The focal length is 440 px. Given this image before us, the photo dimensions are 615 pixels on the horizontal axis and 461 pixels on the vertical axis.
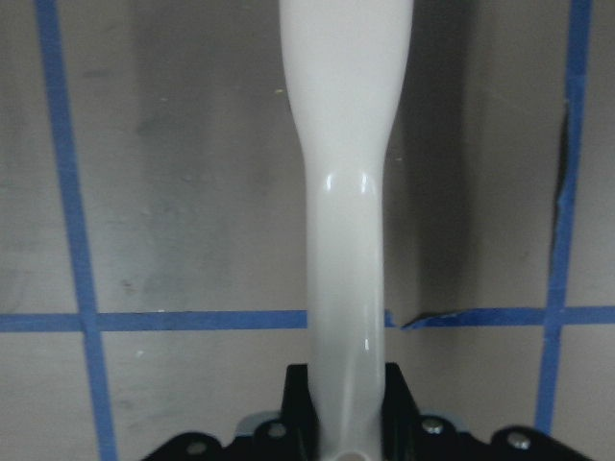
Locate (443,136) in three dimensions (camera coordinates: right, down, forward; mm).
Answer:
(61, -42, 207)

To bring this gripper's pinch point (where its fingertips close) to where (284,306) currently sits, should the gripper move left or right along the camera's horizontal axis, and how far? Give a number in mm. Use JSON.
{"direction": "left", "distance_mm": 25}

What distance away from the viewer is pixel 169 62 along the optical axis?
19.9 centimetres

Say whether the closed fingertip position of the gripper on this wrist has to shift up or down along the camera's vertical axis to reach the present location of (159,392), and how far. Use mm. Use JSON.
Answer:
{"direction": "down", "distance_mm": 27}

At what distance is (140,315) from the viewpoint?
8.85 inches

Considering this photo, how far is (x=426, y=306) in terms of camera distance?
226 millimetres

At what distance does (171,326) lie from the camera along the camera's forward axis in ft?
0.742

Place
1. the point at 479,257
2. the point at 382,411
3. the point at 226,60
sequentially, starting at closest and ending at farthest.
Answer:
the point at 382,411 → the point at 226,60 → the point at 479,257

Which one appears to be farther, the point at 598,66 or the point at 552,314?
the point at 552,314

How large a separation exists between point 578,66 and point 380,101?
0.425 feet

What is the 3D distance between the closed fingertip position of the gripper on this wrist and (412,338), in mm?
81

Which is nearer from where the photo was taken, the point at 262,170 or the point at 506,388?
the point at 262,170

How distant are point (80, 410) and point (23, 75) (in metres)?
0.171

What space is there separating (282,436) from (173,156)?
14.2 cm

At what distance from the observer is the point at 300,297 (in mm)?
224

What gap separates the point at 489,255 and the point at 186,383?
0.169 meters

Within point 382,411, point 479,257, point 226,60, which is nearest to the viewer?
point 382,411

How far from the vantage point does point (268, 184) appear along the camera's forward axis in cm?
21.2

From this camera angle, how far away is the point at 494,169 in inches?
8.31

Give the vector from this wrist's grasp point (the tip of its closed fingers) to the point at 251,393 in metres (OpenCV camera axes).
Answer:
(-0.044, 0.028, 0.075)

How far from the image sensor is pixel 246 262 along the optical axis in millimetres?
220

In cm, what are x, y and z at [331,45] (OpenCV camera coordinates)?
(0.5, -5.1, 12.4)

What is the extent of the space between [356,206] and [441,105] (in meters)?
0.102

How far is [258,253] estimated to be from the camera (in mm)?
219

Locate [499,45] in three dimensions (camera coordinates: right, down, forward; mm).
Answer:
(83, -82, 199)

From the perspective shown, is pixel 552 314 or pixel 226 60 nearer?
pixel 226 60

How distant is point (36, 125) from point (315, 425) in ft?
0.596
